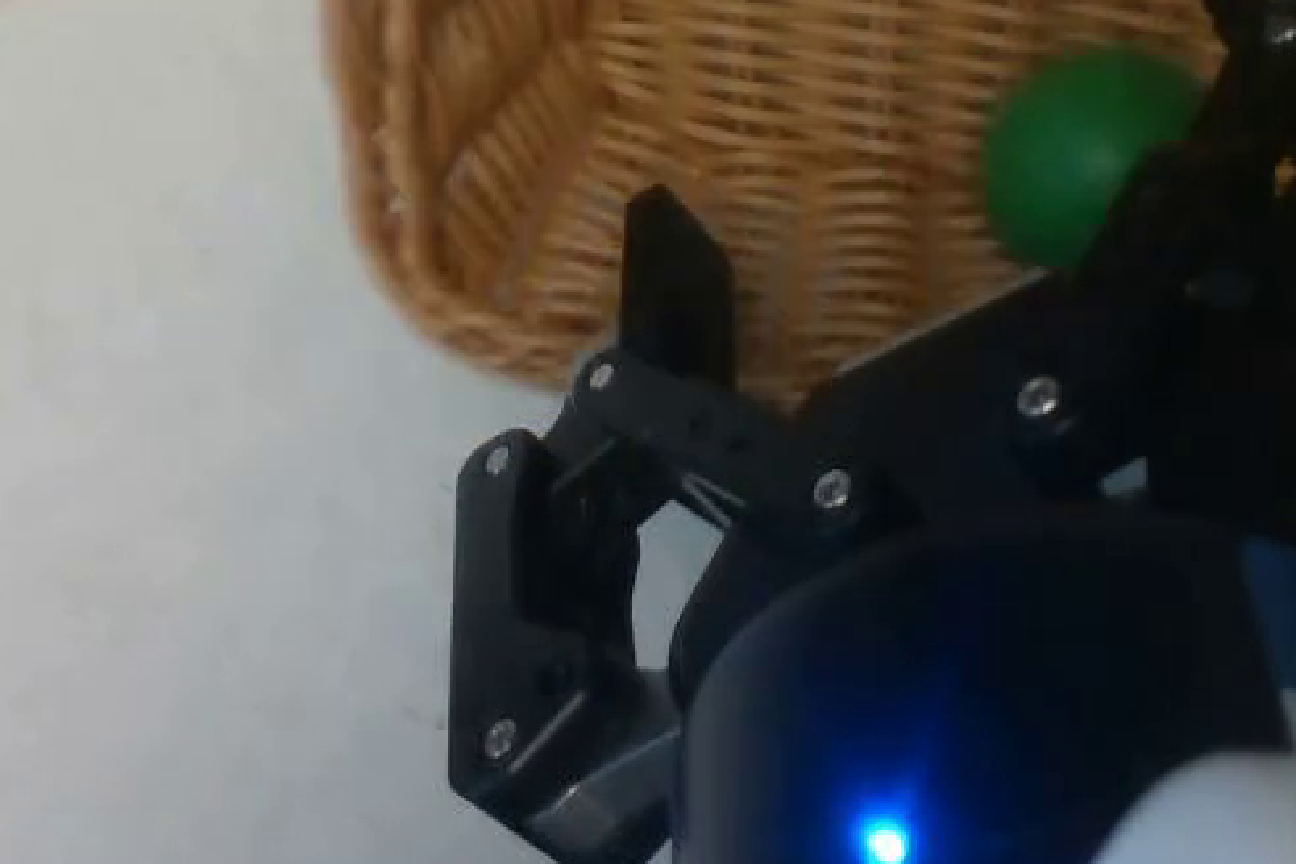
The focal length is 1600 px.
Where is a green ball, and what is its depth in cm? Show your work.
Pixel: (1076, 127)
Opposite edges: (996, 233), (1146, 53)
Apparent size = √((1146 - 996)² + (233 - 53)²) = 234 px
Real size ≈ 4.1 cm
Distance from the camera = focal length × real size / apparent size = 1600 × 4.1 / 234 = 28.0 cm
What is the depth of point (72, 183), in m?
0.341
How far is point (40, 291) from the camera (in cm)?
35.2
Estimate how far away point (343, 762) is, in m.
0.403
